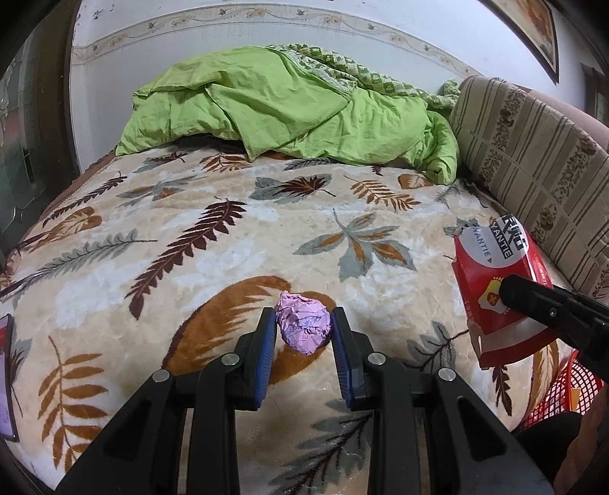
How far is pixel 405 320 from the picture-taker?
21.0 cm

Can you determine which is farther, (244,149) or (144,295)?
(244,149)

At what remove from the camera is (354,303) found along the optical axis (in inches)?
8.83

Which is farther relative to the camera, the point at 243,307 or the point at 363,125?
the point at 363,125

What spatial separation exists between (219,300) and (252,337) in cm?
12.3

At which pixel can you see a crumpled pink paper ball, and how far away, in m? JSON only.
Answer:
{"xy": [303, 327], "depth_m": 0.100}

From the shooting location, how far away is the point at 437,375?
64 millimetres

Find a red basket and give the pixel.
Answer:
(571, 392)

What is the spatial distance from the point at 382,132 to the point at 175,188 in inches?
21.74

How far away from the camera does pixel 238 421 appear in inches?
4.81

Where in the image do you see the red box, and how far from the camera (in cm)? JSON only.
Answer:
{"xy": [499, 289], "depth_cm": 9.9}

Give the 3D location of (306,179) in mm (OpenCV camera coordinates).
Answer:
(5, -149, 455)

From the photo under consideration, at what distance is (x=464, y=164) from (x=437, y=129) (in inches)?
6.31

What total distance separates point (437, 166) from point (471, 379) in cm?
61.2

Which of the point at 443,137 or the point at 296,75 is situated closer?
the point at 296,75

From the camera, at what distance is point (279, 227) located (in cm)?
31.4

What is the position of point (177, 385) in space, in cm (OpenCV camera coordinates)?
(-4.5, 4.7, 6.5)

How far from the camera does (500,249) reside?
0.103 m

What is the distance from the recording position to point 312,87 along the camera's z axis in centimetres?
53.0

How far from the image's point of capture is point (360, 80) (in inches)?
25.44

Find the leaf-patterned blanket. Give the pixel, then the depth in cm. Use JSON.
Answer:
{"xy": [183, 243], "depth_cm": 26.0}
